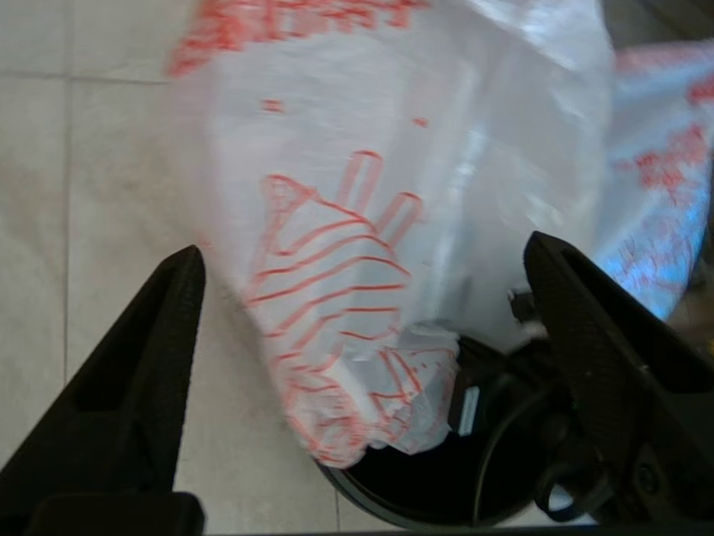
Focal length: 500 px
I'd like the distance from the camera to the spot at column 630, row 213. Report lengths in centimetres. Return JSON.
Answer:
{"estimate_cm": 58.7}
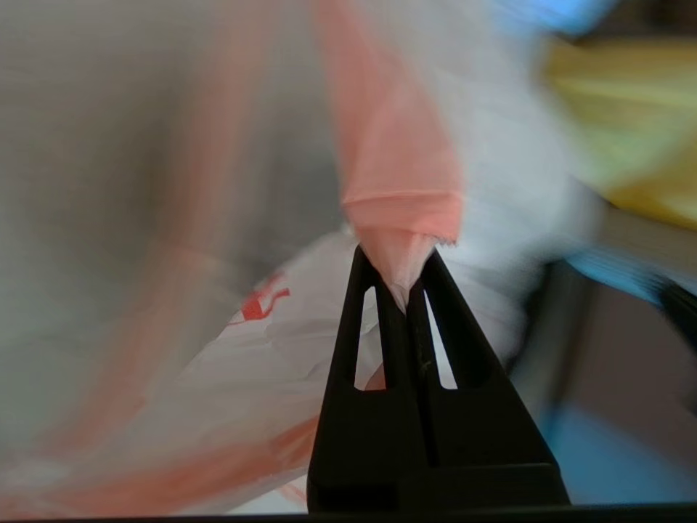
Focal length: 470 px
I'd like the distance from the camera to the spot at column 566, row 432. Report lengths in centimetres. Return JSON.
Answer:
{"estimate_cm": 132.1}
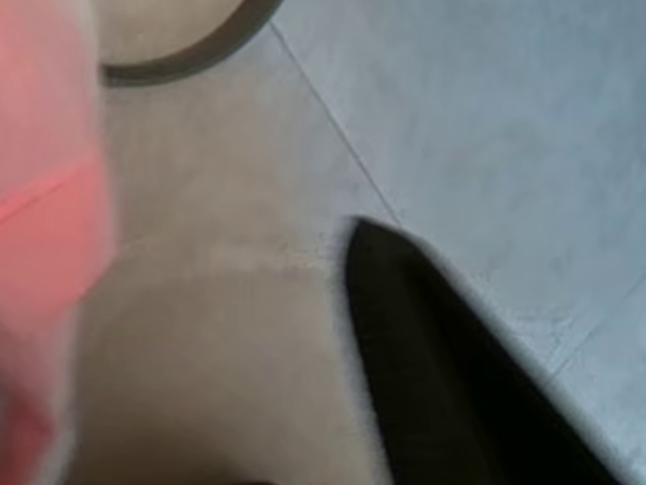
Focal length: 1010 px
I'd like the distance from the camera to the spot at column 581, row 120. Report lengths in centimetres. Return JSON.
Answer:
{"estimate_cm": 84.2}
